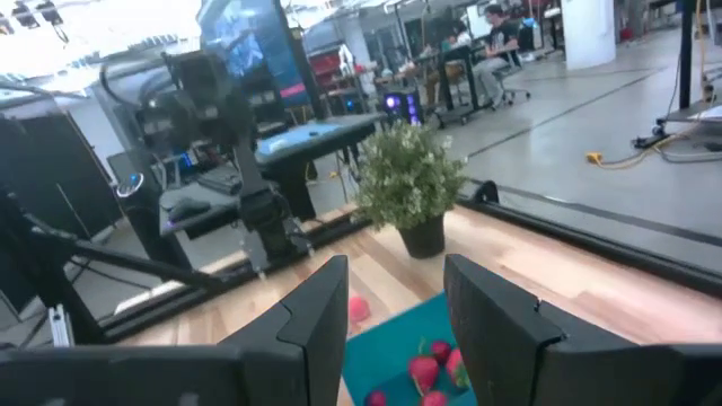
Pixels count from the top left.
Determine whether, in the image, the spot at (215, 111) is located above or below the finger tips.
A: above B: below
A
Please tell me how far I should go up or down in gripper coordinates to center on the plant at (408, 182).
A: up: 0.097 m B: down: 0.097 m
B
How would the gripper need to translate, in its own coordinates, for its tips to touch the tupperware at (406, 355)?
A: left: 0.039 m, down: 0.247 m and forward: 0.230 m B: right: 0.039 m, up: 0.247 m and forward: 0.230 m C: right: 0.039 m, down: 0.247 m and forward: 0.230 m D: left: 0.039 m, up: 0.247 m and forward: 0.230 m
C
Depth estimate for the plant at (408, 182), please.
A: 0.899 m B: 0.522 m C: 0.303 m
B
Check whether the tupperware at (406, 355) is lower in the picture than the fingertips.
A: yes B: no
A
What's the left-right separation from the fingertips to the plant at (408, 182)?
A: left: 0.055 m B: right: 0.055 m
B
